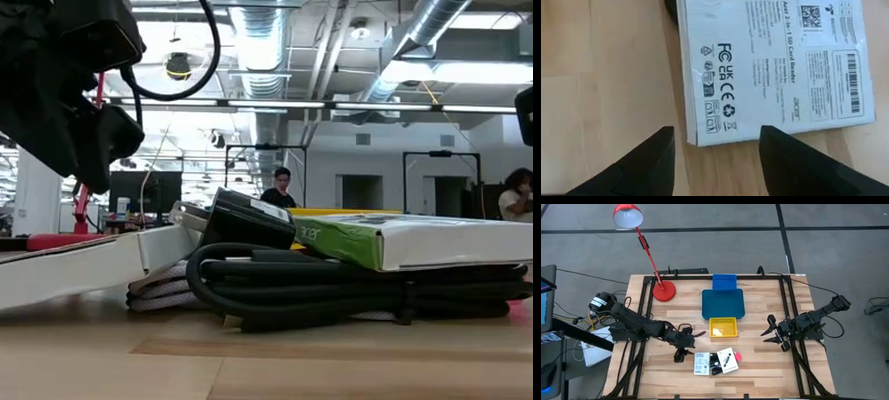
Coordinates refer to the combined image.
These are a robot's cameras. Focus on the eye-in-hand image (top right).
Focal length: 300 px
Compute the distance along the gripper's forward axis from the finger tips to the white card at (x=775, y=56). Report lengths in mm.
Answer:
about 65 millimeters
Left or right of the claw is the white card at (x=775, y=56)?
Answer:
right
